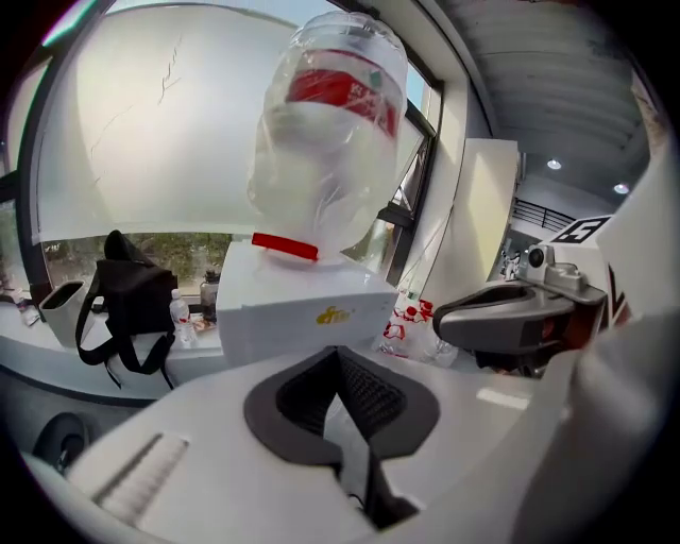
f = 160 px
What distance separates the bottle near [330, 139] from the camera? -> roughly 0.159 metres
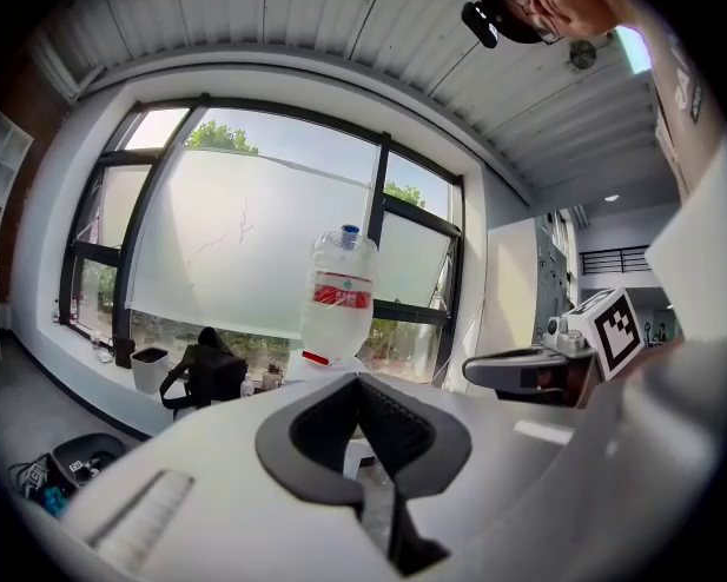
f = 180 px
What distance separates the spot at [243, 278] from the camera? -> roughly 1.010 metres
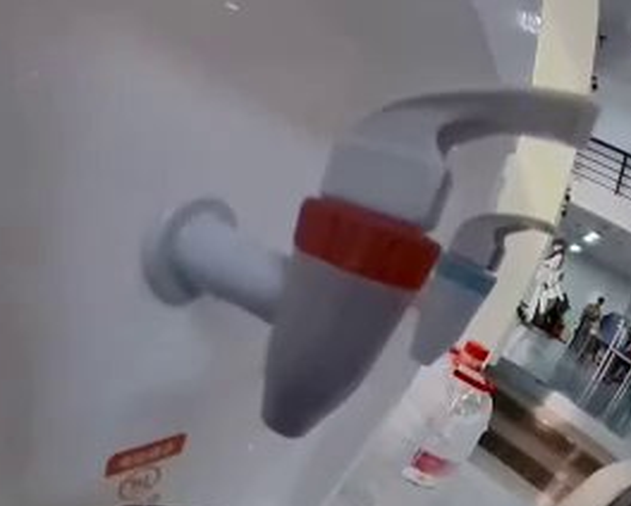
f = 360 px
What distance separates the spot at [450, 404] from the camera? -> roughly 0.875 metres
